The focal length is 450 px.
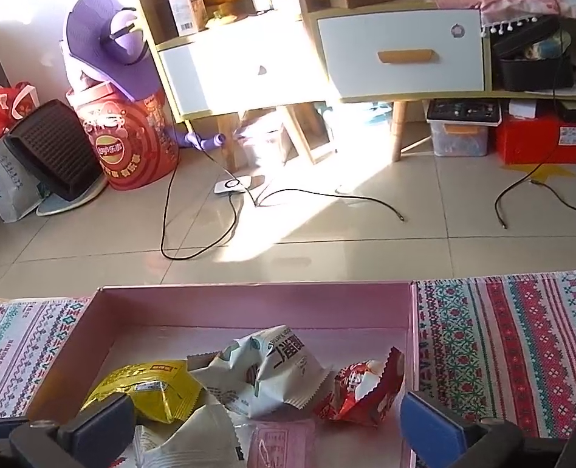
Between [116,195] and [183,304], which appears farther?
[116,195]

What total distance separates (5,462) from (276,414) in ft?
0.66

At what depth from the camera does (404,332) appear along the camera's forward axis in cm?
30.8

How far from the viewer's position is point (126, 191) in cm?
133.9

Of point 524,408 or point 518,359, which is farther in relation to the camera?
point 518,359

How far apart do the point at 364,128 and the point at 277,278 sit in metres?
0.50

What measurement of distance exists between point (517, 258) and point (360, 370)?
0.68 meters

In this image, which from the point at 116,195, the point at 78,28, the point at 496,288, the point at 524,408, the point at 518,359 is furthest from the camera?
the point at 116,195

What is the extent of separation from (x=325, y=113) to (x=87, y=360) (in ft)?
3.31

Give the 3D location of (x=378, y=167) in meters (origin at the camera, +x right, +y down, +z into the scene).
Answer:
(0.231, -0.174, 1.146)

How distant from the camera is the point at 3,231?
137.7 centimetres

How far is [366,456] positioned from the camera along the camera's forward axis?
24.0 centimetres

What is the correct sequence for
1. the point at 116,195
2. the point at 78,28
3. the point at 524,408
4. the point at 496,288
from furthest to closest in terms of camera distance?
the point at 116,195, the point at 78,28, the point at 496,288, the point at 524,408

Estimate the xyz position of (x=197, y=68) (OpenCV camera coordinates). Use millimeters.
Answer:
(-217, -413, 1050)

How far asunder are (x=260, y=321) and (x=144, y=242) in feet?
2.74

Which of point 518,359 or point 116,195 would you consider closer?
point 518,359

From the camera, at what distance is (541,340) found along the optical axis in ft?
0.91

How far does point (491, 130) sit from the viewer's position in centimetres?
109.6

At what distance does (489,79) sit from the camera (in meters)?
0.94

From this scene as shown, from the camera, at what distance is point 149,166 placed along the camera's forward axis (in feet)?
4.32

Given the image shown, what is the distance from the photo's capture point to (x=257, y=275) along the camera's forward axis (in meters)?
0.91

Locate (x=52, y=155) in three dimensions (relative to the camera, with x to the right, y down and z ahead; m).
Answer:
(-0.741, -0.271, 1.292)

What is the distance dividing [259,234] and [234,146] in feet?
1.07
